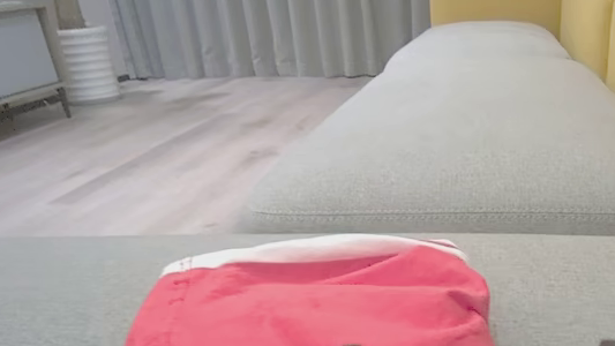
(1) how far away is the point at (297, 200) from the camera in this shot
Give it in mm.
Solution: 672 mm
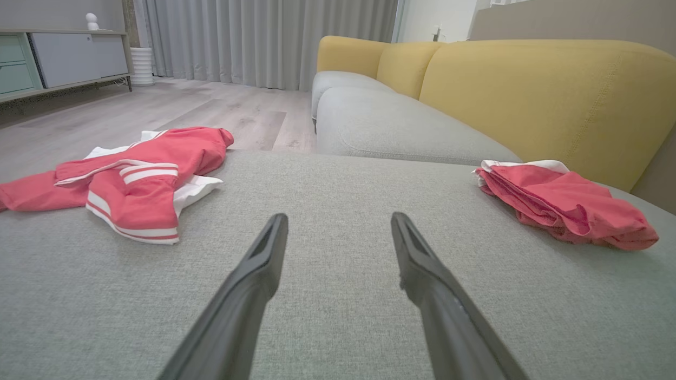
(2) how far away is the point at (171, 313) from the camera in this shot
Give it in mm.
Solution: 178 mm
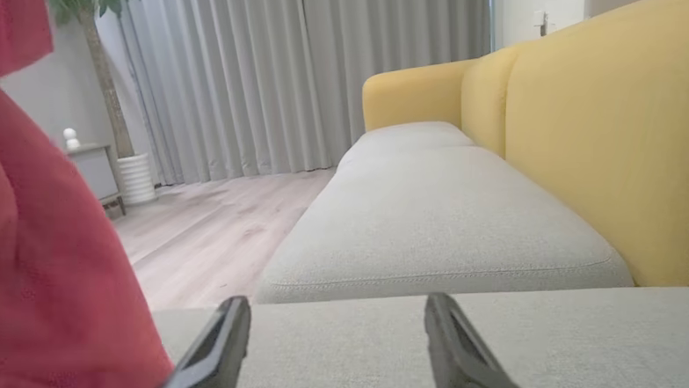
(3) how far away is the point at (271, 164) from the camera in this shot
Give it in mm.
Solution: 4022 mm
